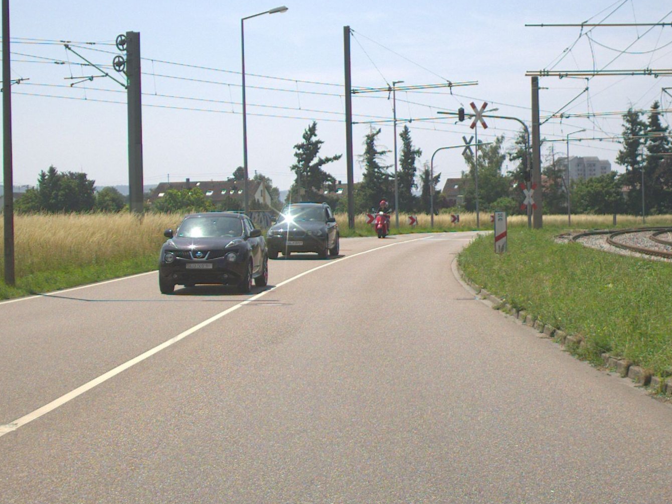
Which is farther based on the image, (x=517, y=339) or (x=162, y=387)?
(x=517, y=339)

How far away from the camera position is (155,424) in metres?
13.1

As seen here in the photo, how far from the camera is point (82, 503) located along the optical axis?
940cm

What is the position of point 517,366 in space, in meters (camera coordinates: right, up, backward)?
(1.92, -1.20, -18.14)

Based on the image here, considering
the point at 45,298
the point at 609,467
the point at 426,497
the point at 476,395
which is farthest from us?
the point at 45,298

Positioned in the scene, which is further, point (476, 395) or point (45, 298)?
point (45, 298)

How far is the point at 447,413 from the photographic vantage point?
14.0 meters

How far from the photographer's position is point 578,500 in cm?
971

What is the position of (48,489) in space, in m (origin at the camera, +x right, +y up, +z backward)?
(-1.65, -1.36, -9.89)

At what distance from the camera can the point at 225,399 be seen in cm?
1481

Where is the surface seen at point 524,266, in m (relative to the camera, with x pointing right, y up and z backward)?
(3.92, -0.30, -35.65)

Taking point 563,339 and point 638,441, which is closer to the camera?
point 638,441

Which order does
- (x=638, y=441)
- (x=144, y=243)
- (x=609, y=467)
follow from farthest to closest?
(x=144, y=243)
(x=638, y=441)
(x=609, y=467)

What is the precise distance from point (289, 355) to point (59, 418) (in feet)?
19.6

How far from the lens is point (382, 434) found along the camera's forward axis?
12.5 m

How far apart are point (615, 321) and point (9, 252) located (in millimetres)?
19537

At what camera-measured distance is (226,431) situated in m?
12.7

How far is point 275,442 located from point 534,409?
120 inches

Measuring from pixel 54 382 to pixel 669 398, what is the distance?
573 centimetres

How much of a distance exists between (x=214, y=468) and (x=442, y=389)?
533cm

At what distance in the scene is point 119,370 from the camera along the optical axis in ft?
57.8

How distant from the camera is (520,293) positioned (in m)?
29.0

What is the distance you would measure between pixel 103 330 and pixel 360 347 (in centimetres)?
470
